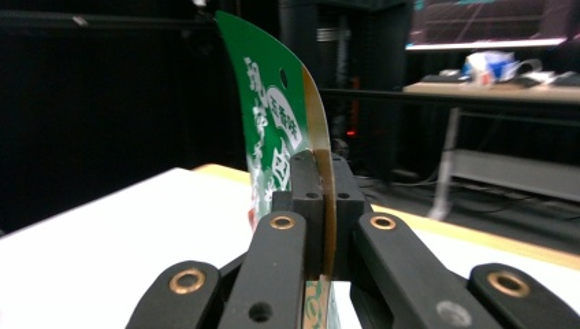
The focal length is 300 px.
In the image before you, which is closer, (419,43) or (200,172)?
(200,172)

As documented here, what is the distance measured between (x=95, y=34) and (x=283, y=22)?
792mm

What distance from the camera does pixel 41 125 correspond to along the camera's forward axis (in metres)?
1.043

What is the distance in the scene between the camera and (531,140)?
1426 millimetres

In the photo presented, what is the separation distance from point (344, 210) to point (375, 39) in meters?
1.901

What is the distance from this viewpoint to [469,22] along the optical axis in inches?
50.62

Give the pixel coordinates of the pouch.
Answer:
(274, 130)

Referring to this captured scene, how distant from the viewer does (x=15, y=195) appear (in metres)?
1.027

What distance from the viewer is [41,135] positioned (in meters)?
1.048

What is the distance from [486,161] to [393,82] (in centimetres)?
59.7

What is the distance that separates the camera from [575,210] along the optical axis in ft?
5.123

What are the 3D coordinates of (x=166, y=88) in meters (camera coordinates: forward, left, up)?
(1.366, 0.568, 0.349)

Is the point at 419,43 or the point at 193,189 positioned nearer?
the point at 193,189

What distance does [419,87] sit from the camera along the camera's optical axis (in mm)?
1195

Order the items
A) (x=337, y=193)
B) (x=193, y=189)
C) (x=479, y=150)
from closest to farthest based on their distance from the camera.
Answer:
1. (x=337, y=193)
2. (x=193, y=189)
3. (x=479, y=150)

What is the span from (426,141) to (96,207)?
1833 millimetres

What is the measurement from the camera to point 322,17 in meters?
1.778

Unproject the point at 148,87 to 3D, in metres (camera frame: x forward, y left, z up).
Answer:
(1.300, 0.619, 0.338)
